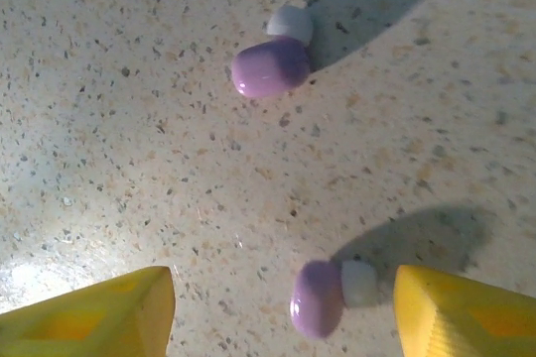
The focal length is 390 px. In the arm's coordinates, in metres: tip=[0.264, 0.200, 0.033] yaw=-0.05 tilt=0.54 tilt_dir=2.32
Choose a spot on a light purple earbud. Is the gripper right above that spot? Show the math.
Light purple earbud: at (272, 67)
Spot straight below the gripper: (307, 259)
Offset right in the image ≈ -0.007 m
Offset up in the image ≈ 0.053 m
Image right, in the arm's axes = (cos(yaw), sin(yaw)) = (cos(-0.05), sin(-0.05)) = (0.999, -0.050)
Image up, in the arm's axes = (-sin(yaw), cos(yaw)) = (0.050, 0.999)
Move = offset right × image right + offset up × image up = -0.007 × (0.999, -0.050) + 0.053 × (0.050, 0.999) = (-0.004, 0.053) m
New position = tip + move = (0.264, 0.200) + (-0.004, 0.053) = (0.260, 0.253) m
Length of the move = √((-0.004)² + 0.053²) = 0.053 m
Lined up (within 0.02 m)? 0.053 ≥ 0.02, so no
